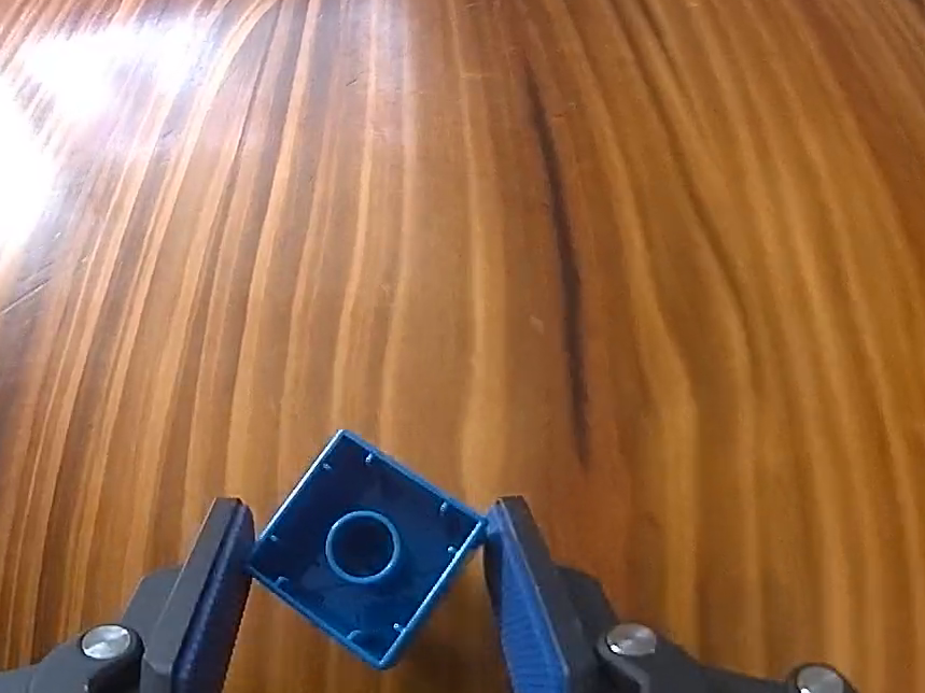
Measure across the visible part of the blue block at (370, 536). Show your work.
Physical span ~ 2.9 cm
Edges: (310, 622), (416, 473)
Span in pixels = sqrt((416 - 310)**2 + (622 - 473)**2) = 183 px
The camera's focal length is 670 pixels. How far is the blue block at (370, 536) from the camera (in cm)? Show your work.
Distance from the camera = focal length * physical span / span in pixels = 670 * 2.9 / 183 = 10.6 cm
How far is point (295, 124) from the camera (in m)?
0.184
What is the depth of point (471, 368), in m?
0.141
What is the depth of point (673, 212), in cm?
15.2
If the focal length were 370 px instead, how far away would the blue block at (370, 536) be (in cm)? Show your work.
Distance from the camera = focal length * physical span / span in pixels = 370 * 2.9 / 183 = 5.9 cm
